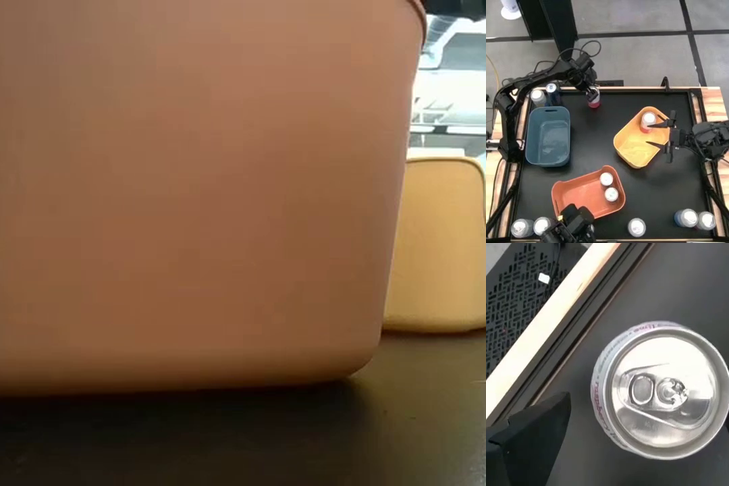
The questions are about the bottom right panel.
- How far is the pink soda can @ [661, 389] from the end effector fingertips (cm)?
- Estimated at 1.1 cm.
